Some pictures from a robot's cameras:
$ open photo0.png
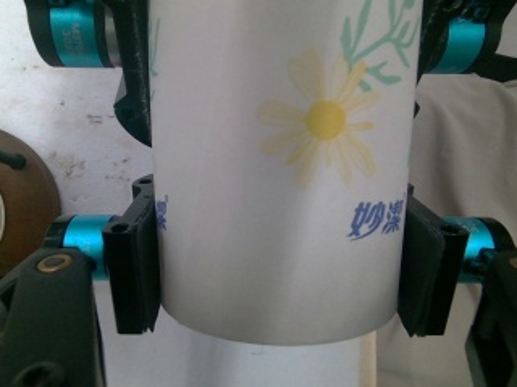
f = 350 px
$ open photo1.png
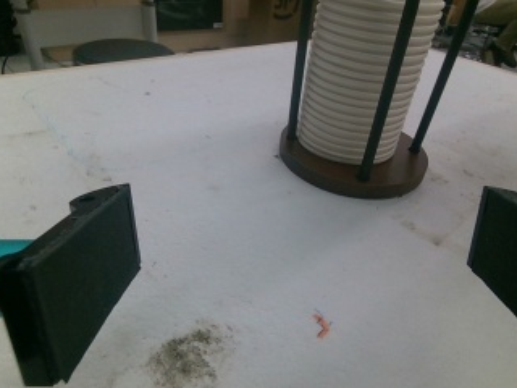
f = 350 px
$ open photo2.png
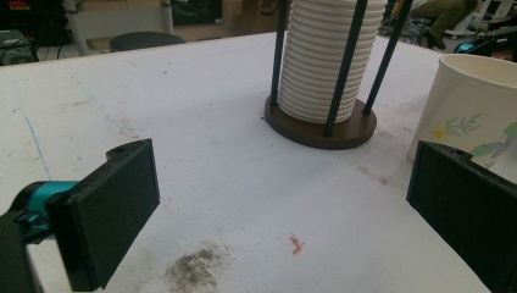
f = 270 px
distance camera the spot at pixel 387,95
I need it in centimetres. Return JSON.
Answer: {"value_cm": 33.2}
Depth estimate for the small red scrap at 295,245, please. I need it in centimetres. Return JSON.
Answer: {"value_cm": 14.7}
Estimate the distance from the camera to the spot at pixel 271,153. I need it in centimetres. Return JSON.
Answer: {"value_cm": 21.3}
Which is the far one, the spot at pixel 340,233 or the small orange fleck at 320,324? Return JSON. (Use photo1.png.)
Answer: {"value": "spot at pixel 340,233"}
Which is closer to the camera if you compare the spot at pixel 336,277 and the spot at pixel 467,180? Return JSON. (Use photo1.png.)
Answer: {"value": "spot at pixel 336,277"}
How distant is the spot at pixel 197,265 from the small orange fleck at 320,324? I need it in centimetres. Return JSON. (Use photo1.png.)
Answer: {"value_cm": 6.2}
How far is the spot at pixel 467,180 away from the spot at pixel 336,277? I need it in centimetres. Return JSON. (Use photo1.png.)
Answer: {"value_cm": 15.3}
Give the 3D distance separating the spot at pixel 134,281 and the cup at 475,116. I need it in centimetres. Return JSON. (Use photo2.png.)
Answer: {"value_cm": 21.6}
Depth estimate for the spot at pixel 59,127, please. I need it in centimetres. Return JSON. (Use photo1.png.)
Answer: {"value_cm": 26.5}
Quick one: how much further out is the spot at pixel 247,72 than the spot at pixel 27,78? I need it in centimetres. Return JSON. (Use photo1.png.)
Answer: {"value_cm": 7.6}
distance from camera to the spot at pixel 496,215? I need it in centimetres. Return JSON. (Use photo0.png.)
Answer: {"value_cm": 36.2}
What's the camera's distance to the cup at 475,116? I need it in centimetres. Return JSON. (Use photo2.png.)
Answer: {"value_cm": 16.6}
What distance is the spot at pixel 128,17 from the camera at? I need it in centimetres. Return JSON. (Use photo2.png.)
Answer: {"value_cm": 160.6}
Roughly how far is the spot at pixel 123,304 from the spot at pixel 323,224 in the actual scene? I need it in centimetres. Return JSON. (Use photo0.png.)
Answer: {"value_cm": 4.1}
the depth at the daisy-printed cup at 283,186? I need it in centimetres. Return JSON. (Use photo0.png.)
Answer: {"value_cm": 5.4}
